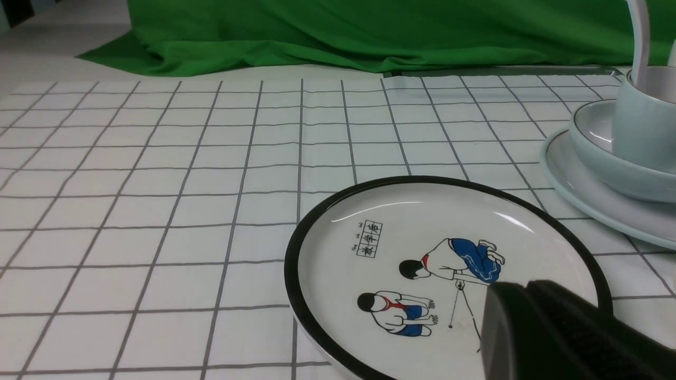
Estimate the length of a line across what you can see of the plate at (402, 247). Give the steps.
True size ≈ 18.6 cm
Edge pixels: (284, 278), (603, 278)
Size in pixels = 603 - 284 = 319 px
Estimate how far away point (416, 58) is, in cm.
59.7
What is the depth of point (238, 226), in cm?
35.0
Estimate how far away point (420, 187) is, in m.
0.360
